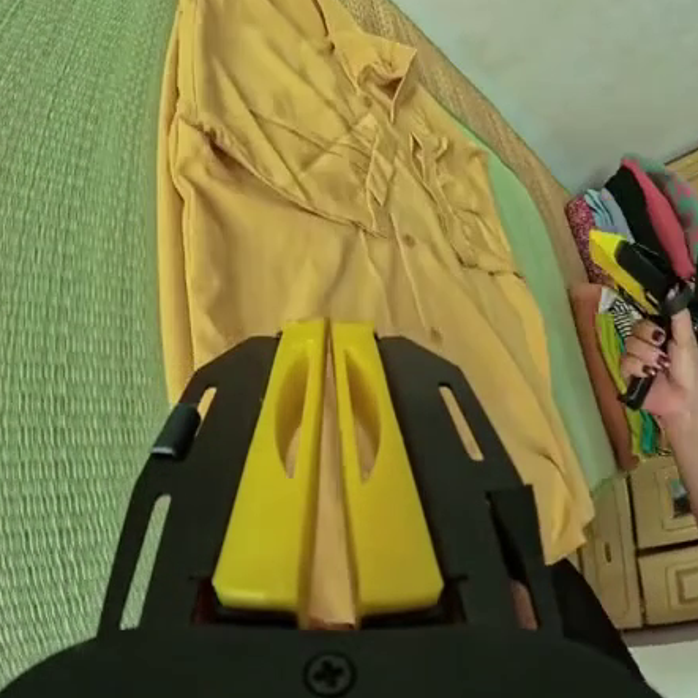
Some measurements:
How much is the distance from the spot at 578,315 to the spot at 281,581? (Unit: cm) About 99.3 cm.
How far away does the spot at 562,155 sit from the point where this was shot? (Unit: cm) About 135.1 cm.
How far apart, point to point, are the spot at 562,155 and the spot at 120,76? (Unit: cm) About 148.5 cm.
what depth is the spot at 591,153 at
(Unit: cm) About 136.2 cm.
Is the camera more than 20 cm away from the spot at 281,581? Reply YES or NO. NO.
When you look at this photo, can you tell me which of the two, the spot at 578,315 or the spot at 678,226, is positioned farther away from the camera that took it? The spot at 678,226.
